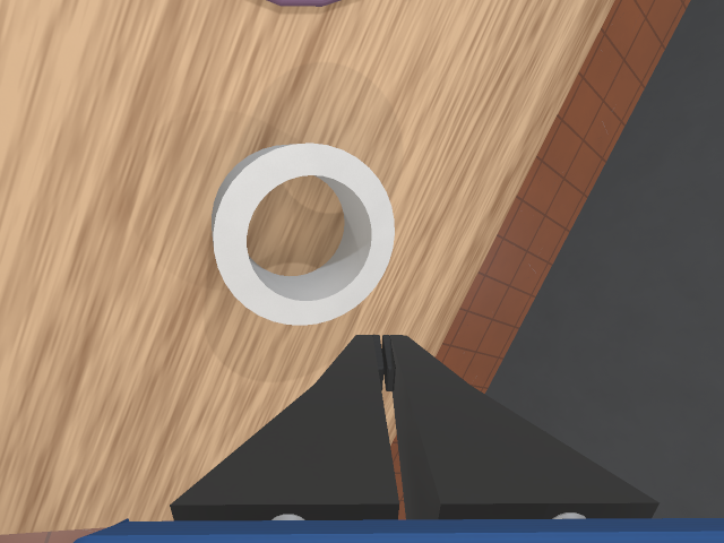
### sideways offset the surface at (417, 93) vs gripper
3.9 centimeters to the right

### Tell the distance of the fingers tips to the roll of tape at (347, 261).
~13.0 centimeters

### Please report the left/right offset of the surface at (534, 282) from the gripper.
19.0 centimeters to the right

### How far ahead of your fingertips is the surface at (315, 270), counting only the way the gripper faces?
~14.4 centimeters

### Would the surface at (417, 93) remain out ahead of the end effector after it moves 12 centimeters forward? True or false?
True

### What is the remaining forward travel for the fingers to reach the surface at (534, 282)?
~24.0 centimeters

